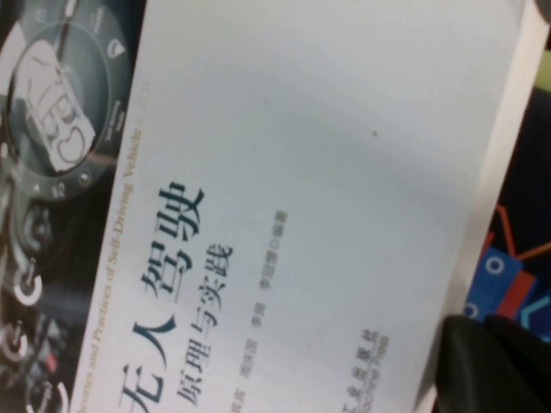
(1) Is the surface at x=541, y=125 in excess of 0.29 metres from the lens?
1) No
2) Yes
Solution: 1
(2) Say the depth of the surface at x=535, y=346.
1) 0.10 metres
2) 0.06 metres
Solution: 1
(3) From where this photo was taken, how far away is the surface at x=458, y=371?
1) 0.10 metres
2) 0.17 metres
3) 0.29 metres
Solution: 1
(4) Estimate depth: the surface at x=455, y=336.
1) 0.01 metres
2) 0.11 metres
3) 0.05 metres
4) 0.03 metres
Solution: 2
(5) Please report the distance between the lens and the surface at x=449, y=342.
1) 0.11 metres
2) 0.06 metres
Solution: 1
